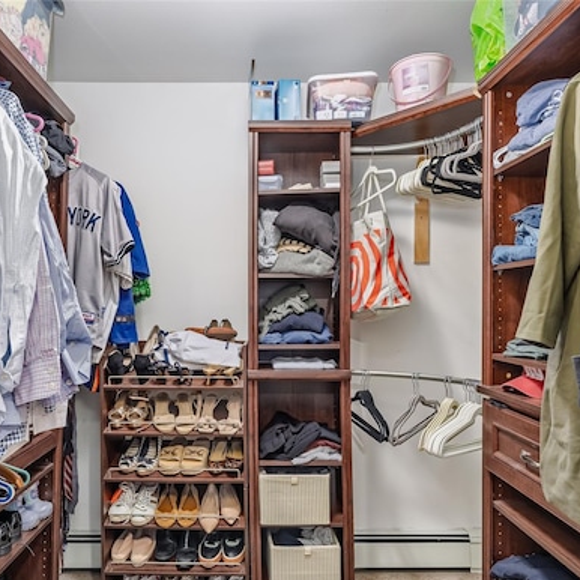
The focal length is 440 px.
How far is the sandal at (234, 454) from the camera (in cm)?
184.4
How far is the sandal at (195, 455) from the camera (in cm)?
182.3
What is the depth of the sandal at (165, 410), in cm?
187.2
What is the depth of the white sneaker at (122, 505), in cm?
179.6
